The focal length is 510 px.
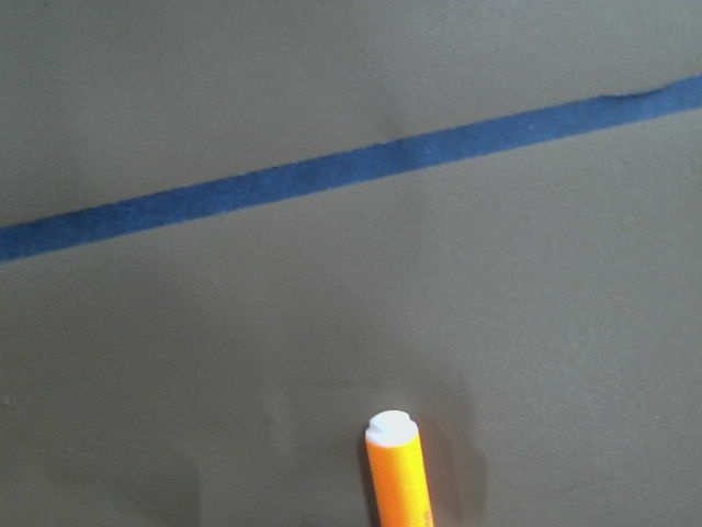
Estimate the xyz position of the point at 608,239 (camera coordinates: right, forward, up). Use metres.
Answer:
(0.081, 0.161, 0.008)

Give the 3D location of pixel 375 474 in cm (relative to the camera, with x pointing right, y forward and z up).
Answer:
(0.7, 15.5, -6.3)

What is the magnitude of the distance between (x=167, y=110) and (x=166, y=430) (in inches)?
3.82

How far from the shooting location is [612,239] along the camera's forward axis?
0.161 meters

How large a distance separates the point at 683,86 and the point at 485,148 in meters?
0.066

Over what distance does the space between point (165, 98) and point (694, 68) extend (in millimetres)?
163

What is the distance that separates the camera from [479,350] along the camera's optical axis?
0.161 m

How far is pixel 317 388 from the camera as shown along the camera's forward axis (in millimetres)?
159

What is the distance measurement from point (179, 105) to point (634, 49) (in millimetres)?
140

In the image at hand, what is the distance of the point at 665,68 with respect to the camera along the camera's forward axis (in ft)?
0.518

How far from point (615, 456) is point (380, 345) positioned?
0.281 feet

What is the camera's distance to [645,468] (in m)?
0.166

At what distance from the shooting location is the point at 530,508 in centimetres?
16.5

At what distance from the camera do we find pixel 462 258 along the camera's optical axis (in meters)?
0.159

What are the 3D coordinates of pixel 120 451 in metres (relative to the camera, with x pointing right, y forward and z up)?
(-0.071, 0.157, -0.057)

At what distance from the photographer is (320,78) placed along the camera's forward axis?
153mm

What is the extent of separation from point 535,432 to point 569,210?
0.071 meters

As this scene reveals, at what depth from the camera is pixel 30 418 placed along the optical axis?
6.08 inches
